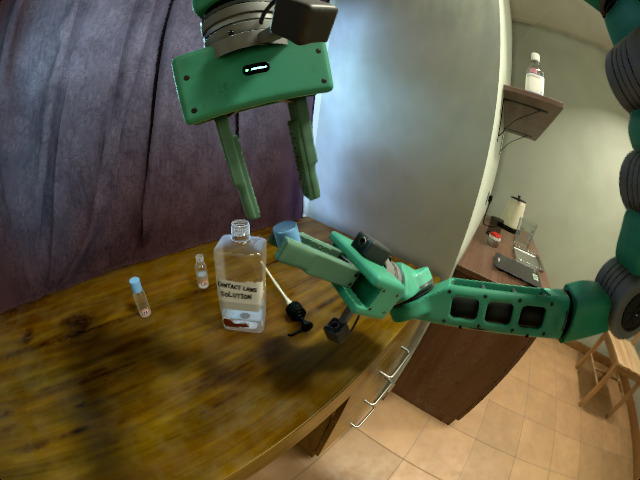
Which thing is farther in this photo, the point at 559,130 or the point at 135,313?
the point at 559,130

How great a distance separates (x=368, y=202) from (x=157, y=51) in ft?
2.64

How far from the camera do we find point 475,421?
83.1 centimetres

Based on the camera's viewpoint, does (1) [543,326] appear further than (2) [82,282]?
No

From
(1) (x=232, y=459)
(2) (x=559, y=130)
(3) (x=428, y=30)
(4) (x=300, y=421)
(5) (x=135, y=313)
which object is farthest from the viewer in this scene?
(2) (x=559, y=130)

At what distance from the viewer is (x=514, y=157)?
1.41m

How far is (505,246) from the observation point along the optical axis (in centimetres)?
95.3

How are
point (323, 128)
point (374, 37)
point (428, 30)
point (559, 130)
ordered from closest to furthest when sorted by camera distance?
1. point (428, 30)
2. point (374, 37)
3. point (323, 128)
4. point (559, 130)

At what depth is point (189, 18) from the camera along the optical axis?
1.160 feet

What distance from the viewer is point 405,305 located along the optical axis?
318 mm

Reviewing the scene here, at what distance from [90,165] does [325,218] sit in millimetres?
845

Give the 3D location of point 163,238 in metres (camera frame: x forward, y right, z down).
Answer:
(0.586, -0.446, -0.004)

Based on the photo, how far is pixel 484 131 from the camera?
0.50 meters

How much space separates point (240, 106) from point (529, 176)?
2148 millimetres

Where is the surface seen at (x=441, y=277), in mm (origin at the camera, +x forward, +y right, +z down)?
(701, 391, 121)

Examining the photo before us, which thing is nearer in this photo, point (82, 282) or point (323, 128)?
point (82, 282)

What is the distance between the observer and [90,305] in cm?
36.6

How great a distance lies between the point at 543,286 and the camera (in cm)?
62.5

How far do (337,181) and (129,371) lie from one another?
0.86 m

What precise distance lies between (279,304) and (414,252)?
475 millimetres

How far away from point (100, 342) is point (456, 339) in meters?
1.08

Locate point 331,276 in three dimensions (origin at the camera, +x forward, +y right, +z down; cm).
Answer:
(23.7, 1.1, 3.6)

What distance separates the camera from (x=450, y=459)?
2.170 feet
